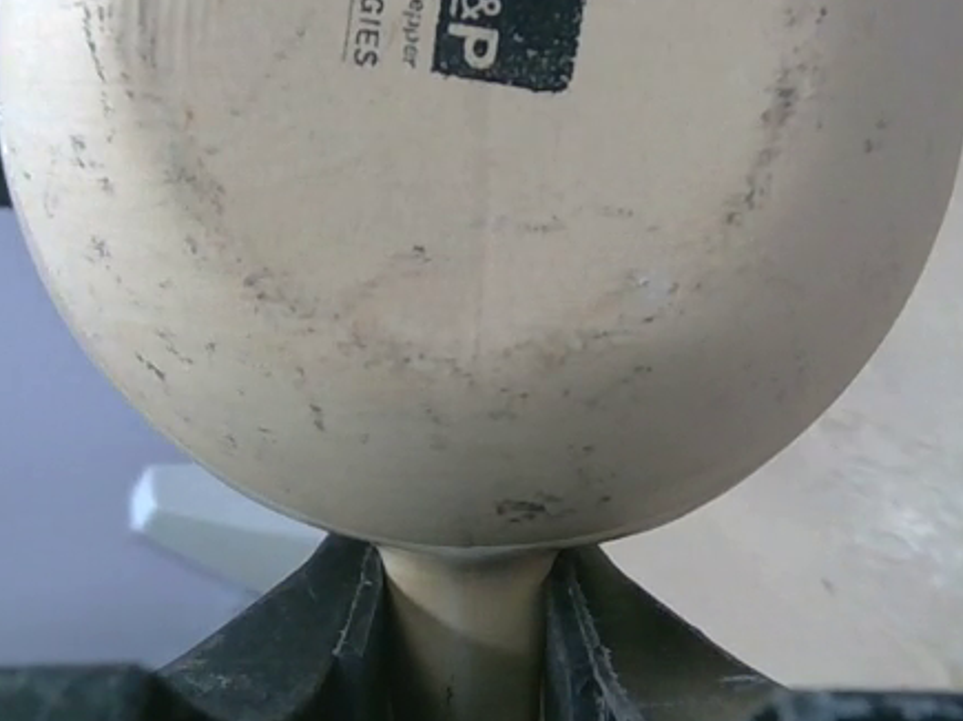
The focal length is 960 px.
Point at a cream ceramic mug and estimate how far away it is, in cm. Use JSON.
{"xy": [481, 118], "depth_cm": 7.7}
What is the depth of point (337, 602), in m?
0.095
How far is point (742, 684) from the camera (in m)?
0.073
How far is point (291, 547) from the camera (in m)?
0.628
